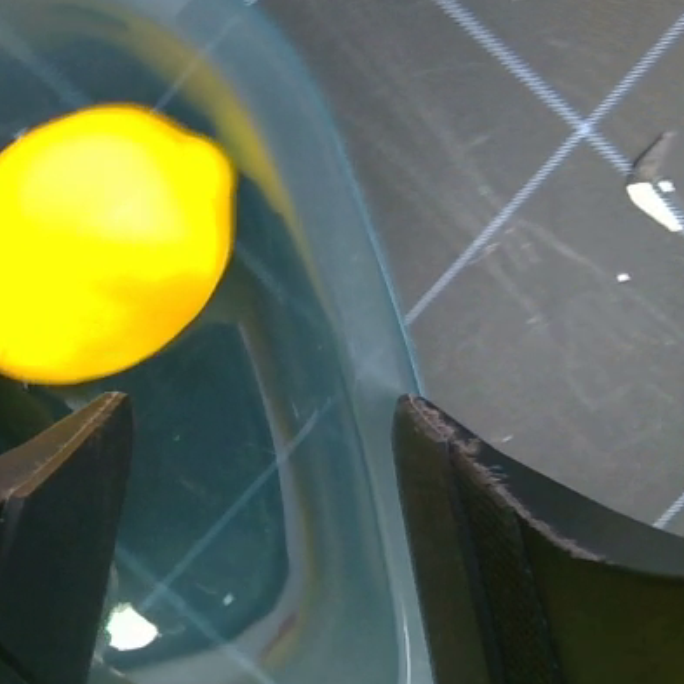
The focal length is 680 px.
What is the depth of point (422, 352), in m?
0.23
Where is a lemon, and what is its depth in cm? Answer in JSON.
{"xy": [94, 225], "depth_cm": 16.5}
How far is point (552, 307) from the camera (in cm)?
22.5
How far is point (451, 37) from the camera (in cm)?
22.3
